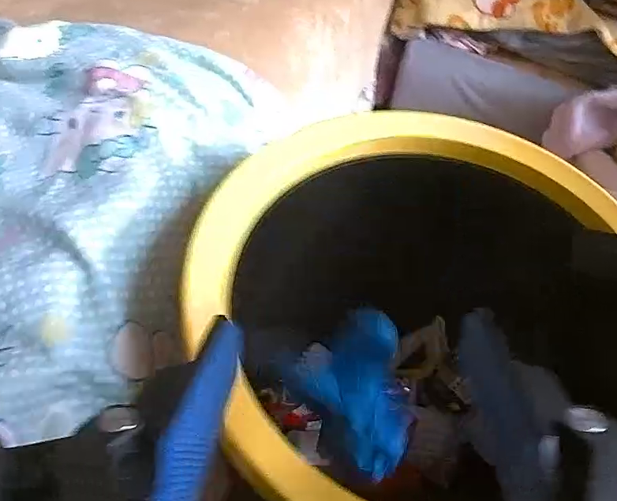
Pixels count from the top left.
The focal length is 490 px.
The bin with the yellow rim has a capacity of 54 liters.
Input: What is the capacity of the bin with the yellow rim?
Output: The bin has a capacity of 54 liters.
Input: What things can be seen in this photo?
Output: A bin, litter, a blue crumpled item, patterned fabrics, gripper fingers
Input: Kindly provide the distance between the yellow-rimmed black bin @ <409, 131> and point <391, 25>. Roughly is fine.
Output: ~0.71 m.
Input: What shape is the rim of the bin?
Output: The rim of the bin is round.
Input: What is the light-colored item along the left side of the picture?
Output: It is a pale green-blue patterned cloth.
